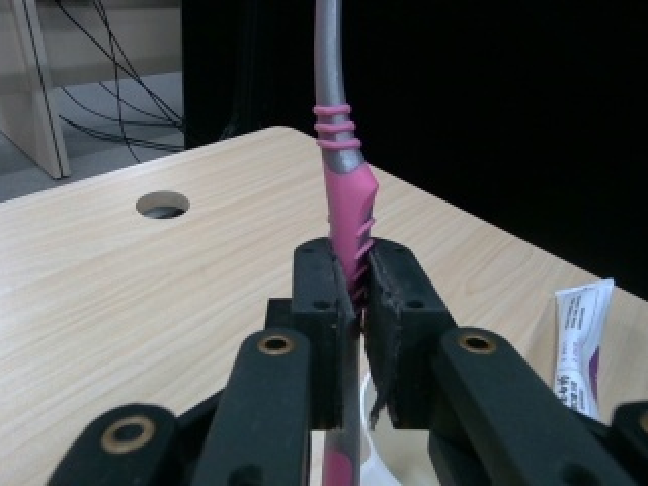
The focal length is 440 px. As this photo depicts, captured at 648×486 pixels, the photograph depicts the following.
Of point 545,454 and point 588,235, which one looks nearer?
point 545,454

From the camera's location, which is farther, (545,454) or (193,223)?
(193,223)

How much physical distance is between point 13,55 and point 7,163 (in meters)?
0.443

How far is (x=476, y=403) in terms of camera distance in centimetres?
5.9

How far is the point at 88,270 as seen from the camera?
1.062 ft

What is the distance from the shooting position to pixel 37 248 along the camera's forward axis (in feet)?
1.098

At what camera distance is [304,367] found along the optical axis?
6.5 centimetres

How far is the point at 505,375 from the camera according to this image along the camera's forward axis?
64mm

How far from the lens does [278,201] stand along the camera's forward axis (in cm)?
44.7

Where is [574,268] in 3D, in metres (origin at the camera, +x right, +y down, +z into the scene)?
(0.242, 0.024, 0.428)

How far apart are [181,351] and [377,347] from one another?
22.3cm

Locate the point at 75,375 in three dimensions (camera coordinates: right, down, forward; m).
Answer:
(-0.147, 0.078, 0.254)

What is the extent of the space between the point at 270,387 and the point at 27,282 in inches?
12.48

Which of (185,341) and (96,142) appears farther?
(96,142)

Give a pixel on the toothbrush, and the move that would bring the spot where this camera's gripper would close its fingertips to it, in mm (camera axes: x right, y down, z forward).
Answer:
(347, 207), offset (-3, -14, -22)

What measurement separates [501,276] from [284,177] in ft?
0.806

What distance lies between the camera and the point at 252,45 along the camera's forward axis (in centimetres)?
116.8

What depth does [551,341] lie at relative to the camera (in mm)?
345
